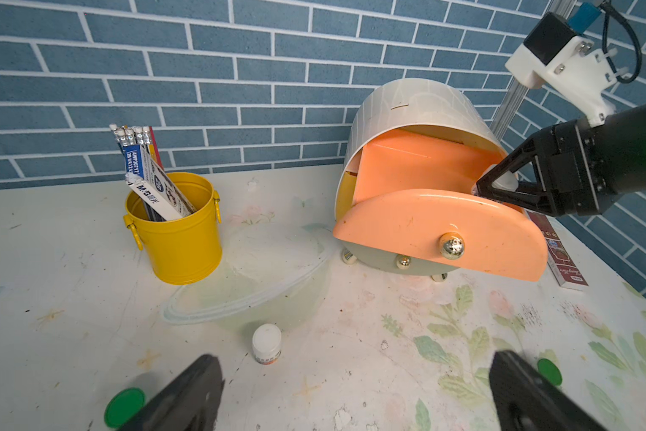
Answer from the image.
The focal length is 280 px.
Is the white can left or right of the gripper, and by how much?
=> Left 10.6 cm.
What move do the gripper fingers need, in their own frame, to reach the green lid?
=> Left 21.8 cm / down 19.9 cm / forward 9.2 cm.
Project the fingertip-to-white can vector onto the approach axis: how long is it?
=> 16.5 cm.
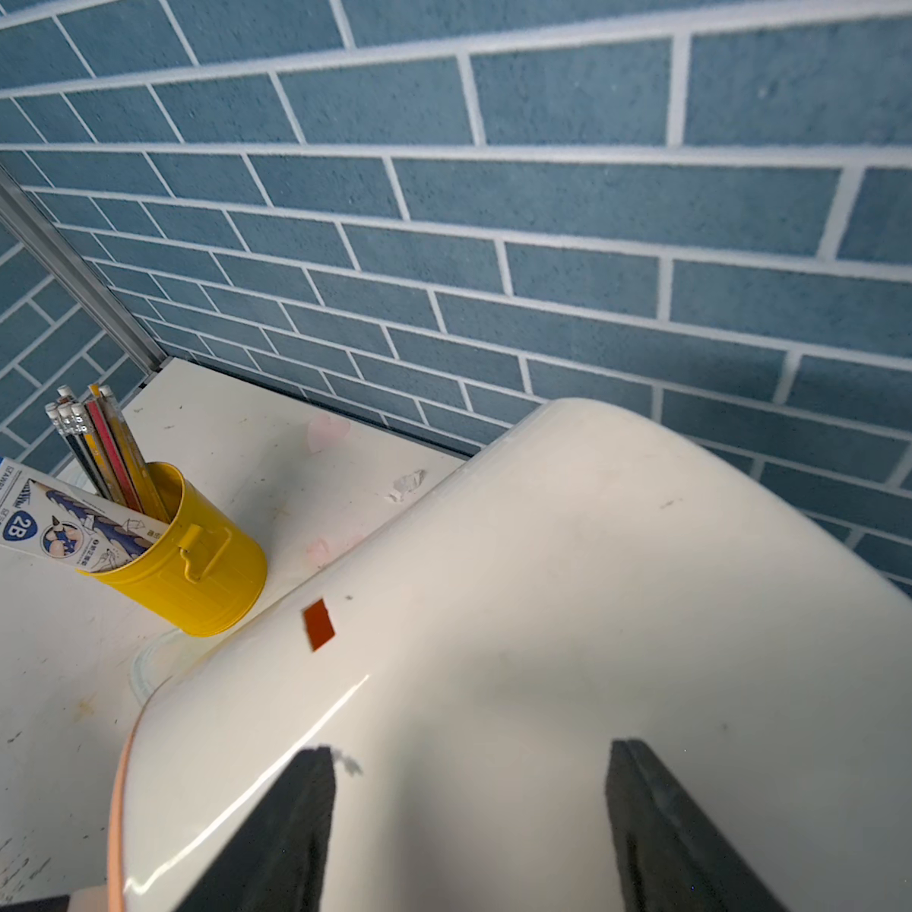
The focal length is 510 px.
Is the yellow pencil cup at pixel (194, 568) left or right of the gripper, and by how much?
=> Left 20.0 cm.
Project the fingertip-to-yellow pencil cup at pixel (194, 568) vector onto the approach axis: how long is it?
=> 25.0 cm.
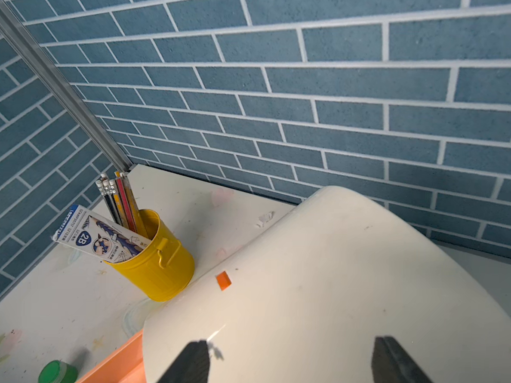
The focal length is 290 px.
Is the white round-topped chest at pixel (335, 275) left or right of the gripper, and by how much?
=> Right 2.9 cm.
Project the fingertip-to-white round-topped chest at pixel (335, 275) vector onto the approach axis: how long is it?
=> 6.5 cm.
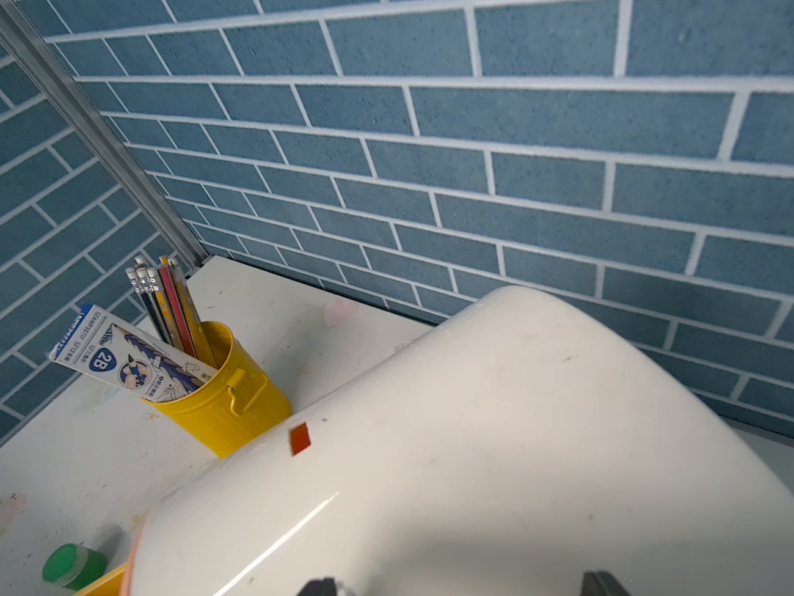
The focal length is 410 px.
Is the pencil cup at pixel (230, 409) left or right of the gripper, and by how much?
=> Left 20.9 cm.
Project the fingertip-to-pencil cup at pixel (230, 409) vector onto the approach axis: how long is it?
=> 26.4 cm.
